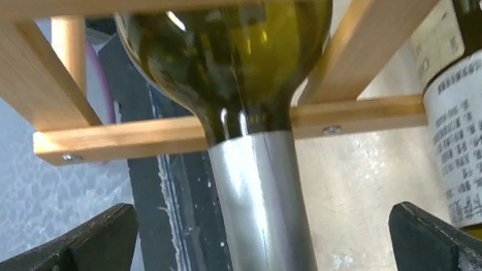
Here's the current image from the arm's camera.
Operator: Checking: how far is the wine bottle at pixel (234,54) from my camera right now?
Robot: 13.1 cm.
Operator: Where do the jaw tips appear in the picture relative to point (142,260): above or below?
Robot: Above.
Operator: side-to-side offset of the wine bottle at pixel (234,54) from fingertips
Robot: 0.8 cm left.
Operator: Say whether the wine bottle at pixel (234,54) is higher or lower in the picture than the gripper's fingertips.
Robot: Higher.
